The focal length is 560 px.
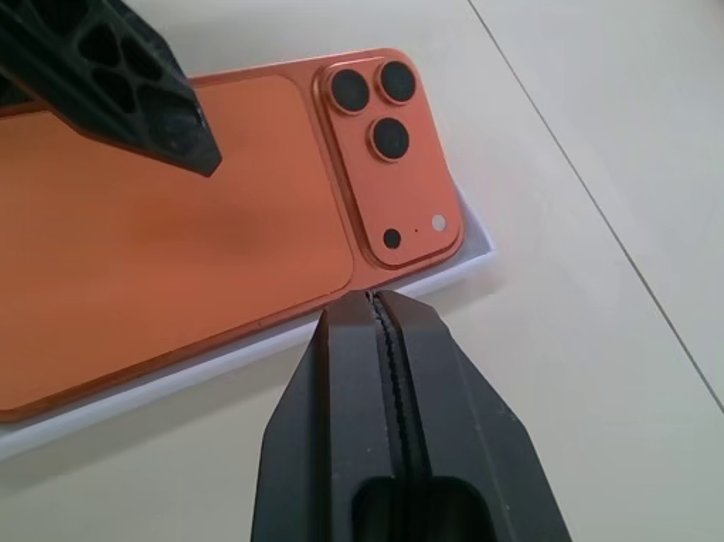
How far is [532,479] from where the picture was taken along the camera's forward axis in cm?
6.2

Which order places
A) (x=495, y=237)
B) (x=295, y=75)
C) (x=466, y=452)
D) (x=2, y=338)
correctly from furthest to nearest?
(x=495, y=237) > (x=295, y=75) > (x=2, y=338) > (x=466, y=452)

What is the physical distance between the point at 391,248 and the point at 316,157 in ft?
0.126

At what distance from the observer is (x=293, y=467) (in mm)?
61

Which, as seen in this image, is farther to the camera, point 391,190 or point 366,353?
point 391,190

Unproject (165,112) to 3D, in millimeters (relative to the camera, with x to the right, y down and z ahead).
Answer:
(-44, -36, 122)

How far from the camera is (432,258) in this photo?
0.199 m

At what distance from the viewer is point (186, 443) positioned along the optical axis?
0.500 feet

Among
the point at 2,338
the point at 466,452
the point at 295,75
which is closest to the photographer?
the point at 466,452

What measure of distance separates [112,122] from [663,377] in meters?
0.226

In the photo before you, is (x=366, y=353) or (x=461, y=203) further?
(x=461, y=203)

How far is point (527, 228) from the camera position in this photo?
24.6cm

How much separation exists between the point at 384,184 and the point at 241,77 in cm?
5.6

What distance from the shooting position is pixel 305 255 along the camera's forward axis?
16.8cm

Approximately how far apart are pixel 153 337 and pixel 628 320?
195 mm

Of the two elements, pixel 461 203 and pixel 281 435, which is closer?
pixel 281 435

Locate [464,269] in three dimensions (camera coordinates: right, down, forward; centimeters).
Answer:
(3.8, -0.1, 21.3)

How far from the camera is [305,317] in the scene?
17.1 centimetres

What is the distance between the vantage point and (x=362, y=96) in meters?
0.183

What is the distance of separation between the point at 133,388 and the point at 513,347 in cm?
13.5

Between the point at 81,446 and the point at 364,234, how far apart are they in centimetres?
10.2

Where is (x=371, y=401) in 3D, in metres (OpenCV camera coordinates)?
(0.001, 0.015, 0.066)

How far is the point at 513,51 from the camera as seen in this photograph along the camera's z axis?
1.001ft
